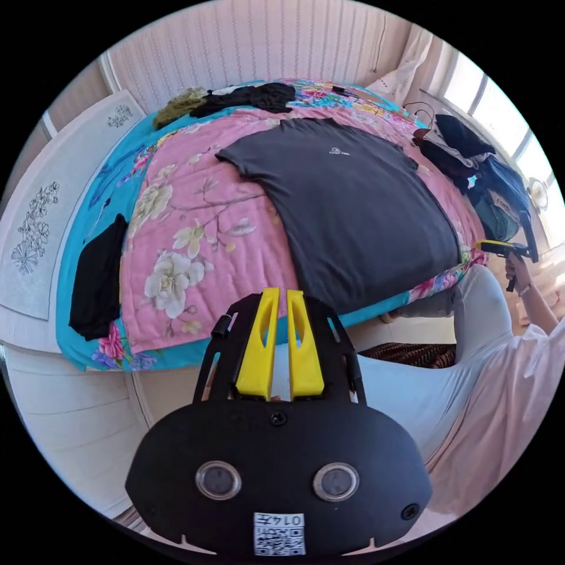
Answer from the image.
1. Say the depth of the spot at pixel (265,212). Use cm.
29.9 centimetres
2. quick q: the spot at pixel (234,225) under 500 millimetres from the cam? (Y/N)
Y
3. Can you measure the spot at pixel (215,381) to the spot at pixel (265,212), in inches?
11.9 inches
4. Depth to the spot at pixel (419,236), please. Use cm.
29.3 centimetres
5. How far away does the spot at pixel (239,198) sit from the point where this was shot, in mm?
300 millimetres
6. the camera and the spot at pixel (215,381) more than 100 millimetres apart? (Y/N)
N
